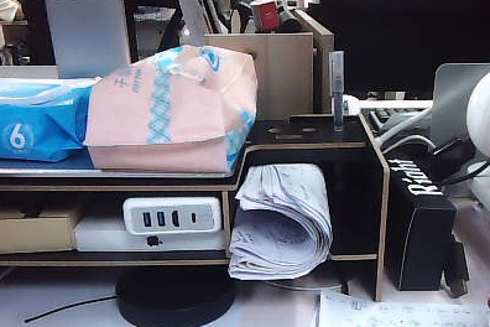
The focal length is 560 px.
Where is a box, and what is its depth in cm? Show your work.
Position in the image: (40, 226)
Opposite edges: (18, 205), (21, 251)
Apparent size = √((21 - 18)² + (251 - 205)²) = 46 px
Real size ≈ 3.9 cm
Distance = focal length × real size / apparent size = 560 × 3.9 / 46 = 47.5 cm
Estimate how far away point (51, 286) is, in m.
0.512
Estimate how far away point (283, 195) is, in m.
0.425
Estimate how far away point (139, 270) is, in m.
0.496
